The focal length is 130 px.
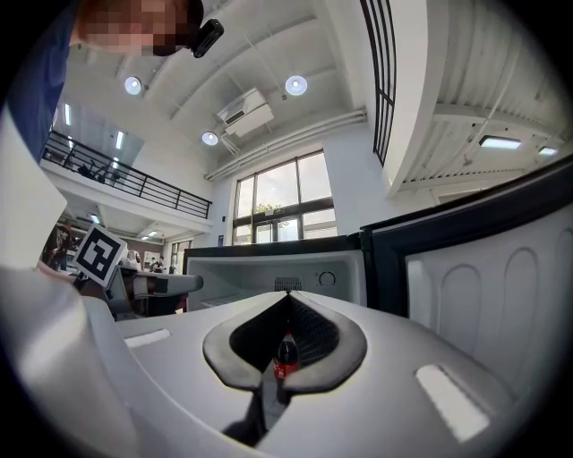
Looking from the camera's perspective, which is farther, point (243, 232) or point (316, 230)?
point (243, 232)

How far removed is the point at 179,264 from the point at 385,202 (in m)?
7.393

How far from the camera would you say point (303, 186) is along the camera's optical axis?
12.404 feet

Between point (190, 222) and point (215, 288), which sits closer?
point (215, 288)

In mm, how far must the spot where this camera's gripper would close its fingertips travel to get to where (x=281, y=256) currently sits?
99

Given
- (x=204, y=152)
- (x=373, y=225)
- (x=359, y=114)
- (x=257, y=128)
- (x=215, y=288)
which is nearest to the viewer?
(x=373, y=225)

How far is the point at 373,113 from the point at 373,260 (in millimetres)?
3656

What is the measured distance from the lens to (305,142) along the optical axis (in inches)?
145.97

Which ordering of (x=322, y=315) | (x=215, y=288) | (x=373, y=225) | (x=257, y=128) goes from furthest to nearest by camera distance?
(x=257, y=128), (x=215, y=288), (x=373, y=225), (x=322, y=315)

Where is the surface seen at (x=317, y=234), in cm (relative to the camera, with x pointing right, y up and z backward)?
(72.6, -22.2, -336.7)

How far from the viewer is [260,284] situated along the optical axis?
1.396 ft

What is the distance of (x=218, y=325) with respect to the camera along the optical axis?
57mm

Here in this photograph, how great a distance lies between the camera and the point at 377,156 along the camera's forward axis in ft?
8.688

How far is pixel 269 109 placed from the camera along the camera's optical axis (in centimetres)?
300.9

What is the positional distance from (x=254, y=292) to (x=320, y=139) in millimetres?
4229

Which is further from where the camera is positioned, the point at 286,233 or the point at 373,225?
the point at 286,233

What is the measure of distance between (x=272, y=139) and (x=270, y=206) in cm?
208.3

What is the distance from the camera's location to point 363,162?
279.8 centimetres

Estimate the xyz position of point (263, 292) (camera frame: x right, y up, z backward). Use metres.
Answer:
(-0.082, -0.216, -0.413)

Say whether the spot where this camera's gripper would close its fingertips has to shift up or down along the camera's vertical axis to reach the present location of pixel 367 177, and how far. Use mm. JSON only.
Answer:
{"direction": "up", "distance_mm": 1147}

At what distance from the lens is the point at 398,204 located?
2299mm

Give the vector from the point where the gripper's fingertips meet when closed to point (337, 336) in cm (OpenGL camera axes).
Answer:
(3.1, -0.2, 5.3)

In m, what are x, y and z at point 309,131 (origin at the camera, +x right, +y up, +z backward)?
(0.582, 2.682, -3.336)

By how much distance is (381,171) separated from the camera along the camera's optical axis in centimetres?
255.9

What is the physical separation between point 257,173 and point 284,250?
5.096 meters

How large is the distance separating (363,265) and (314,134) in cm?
428.3

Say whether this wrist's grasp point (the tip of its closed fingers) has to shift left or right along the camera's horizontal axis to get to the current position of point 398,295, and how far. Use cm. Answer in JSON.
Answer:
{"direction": "right", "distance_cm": 10.3}
